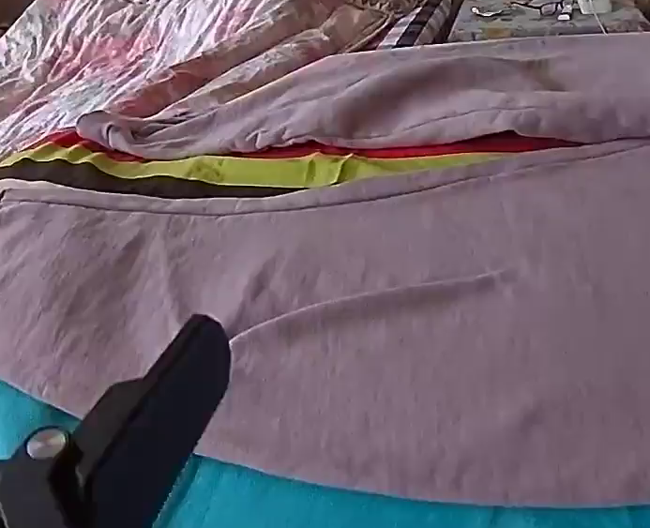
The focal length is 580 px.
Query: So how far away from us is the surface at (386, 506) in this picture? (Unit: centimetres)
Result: ~22.3 centimetres.
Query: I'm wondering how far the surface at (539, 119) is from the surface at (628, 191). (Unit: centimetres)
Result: ~9.0 centimetres.
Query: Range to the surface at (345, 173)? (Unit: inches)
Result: ~16.7 inches.
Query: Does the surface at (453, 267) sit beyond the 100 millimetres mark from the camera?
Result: Yes.
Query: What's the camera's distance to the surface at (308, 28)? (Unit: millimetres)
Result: ~1277 millimetres.
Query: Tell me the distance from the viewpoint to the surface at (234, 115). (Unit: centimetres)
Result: ~58.6 centimetres.
